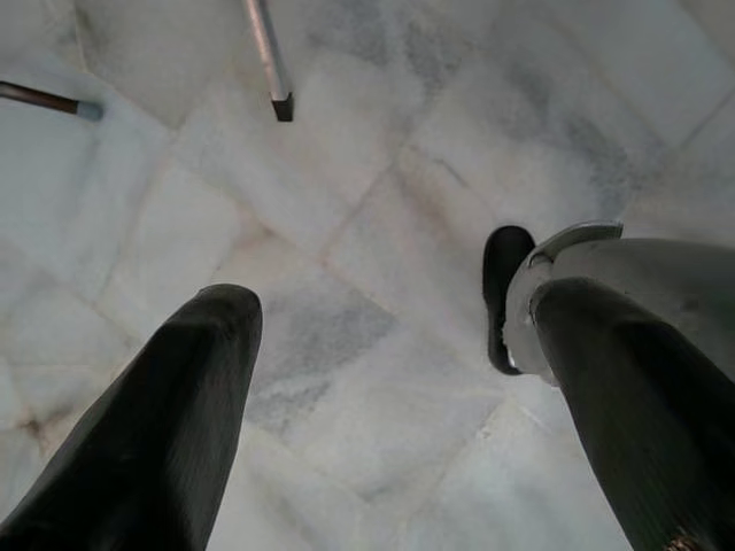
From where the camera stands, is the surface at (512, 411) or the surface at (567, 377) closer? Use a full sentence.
Comparing the surface at (512, 411) and the surface at (567, 377), the smaller distance from the camera belongs to the surface at (567, 377).
